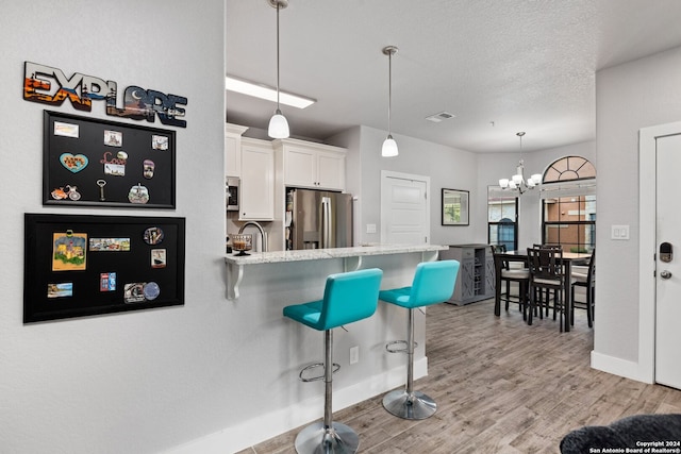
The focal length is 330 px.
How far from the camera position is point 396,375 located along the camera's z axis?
9.01 feet

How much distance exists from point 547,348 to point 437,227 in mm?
2725

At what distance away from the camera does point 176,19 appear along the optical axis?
1.77 m

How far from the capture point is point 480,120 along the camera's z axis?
14.9ft

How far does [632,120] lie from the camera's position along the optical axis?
286 centimetres

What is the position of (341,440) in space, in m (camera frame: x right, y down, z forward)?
(0.00, 1.30, 2.02)

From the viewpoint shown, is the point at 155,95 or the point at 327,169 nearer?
the point at 155,95

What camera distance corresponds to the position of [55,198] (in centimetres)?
148

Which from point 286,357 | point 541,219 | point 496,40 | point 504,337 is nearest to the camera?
point 286,357

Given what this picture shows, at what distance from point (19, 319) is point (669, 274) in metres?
4.21

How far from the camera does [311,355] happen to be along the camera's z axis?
226 centimetres

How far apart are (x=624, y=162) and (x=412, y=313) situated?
2.34 m

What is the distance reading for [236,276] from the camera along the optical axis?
73.6 inches

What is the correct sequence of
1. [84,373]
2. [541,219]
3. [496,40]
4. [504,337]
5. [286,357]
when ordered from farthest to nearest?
[541,219], [504,337], [496,40], [286,357], [84,373]

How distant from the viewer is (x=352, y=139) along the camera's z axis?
192 inches

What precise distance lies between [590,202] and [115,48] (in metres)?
6.78

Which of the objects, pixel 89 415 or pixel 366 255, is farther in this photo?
pixel 366 255

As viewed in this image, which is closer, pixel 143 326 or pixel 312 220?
pixel 143 326

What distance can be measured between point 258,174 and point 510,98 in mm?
3150

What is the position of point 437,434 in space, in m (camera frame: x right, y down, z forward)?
(0.62, 1.32, 2.12)

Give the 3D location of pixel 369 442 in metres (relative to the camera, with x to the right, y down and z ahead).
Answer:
(0.18, 1.33, 2.04)

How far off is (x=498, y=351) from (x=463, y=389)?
1.05 metres

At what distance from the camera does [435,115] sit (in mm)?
4336
